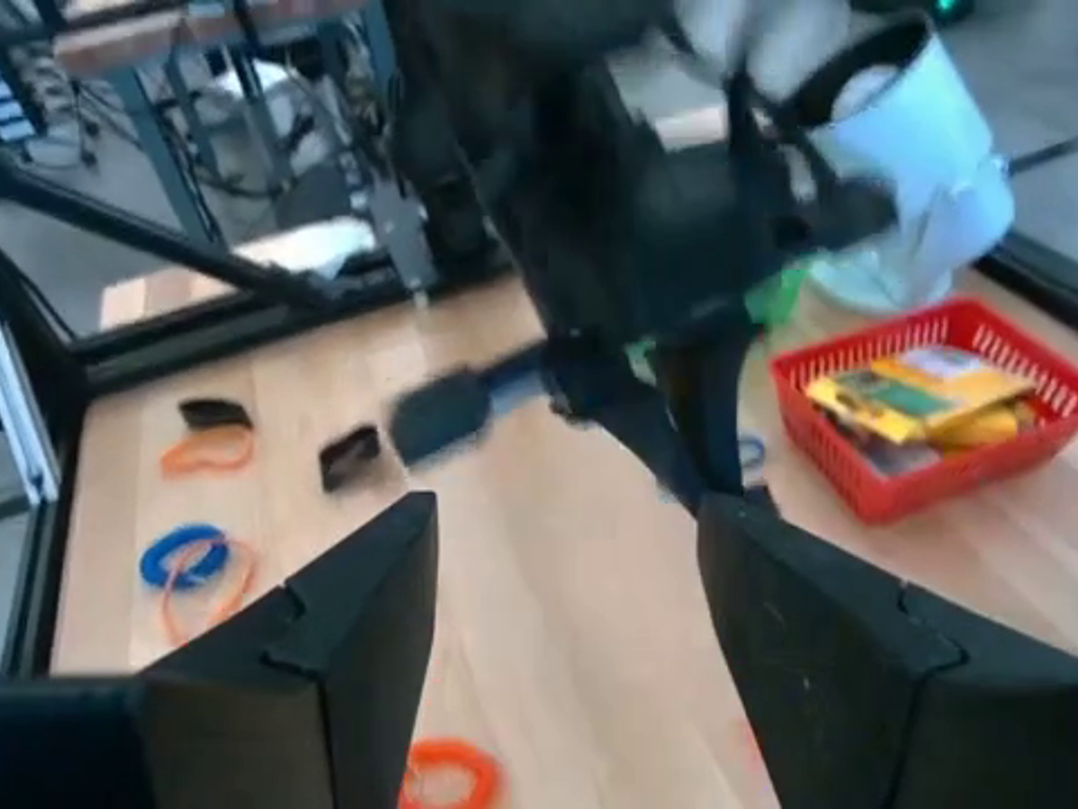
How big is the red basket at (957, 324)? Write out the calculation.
True span ≈ 15.6 cm
Edge pixels: (804, 449), (1054, 355)
Apparent span = √((1054 - 804)² + (449 - 355)²) = 267 px
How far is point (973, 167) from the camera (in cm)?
47.3
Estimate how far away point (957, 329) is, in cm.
47.8
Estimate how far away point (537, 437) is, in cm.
51.4
